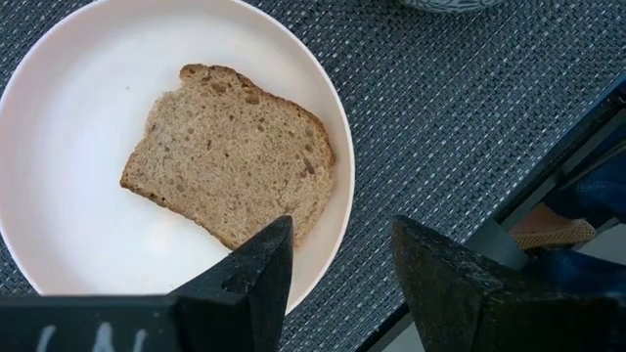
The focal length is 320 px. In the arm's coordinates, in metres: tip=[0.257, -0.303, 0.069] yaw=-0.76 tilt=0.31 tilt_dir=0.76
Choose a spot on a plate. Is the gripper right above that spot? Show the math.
Plate: at (59, 118)
Where the gripper would land: (332, 209)
Error right in the picture: about -0.147 m
Error up in the picture: about 0.050 m
Picture right, in the arm's axes = (cos(yaw), sin(yaw)) = (cos(-0.76), sin(-0.76)) = (0.725, -0.689)
Picture up, in the arm's axes = (-sin(yaw), cos(yaw)) = (0.689, 0.725)
Move = error right * picture right + error up * picture up = -0.147 * (0.725, -0.689) + 0.050 * (0.689, 0.725) = (-0.072, 0.138) m
Goal = tip + move = (0.257, -0.303) + (-0.072, 0.138) = (0.185, -0.165) m
Length of the move = sqrt((-0.072)^2 + 0.138^2) = 0.156 m
Lined up (within 0.02 m)? 0.156 >= 0.02, so no
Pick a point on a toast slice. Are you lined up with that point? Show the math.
Toast slice: at (230, 150)
Where the gripper would land: (332, 209)
Error right in the picture: about -0.056 m
Error up in the picture: about 0.033 m
Picture right, in the arm's axes = (cos(yaw), sin(yaw)) = (cos(-0.76), sin(-0.76)) = (0.725, -0.689)
Picture up, in the arm's axes = (-sin(yaw), cos(yaw)) = (0.689, 0.725)
Move = error right * picture right + error up * picture up = -0.056 * (0.725, -0.689) + 0.033 * (0.689, 0.725) = (-0.018, 0.063) m
Goal = tip + move = (0.257, -0.303) + (-0.018, 0.063) = (0.239, -0.240) m
Length of the move = sqrt((-0.018)^2 + 0.063^2) = 0.066 m
Lined up (within 0.02 m)? 0.066 >= 0.02, so no
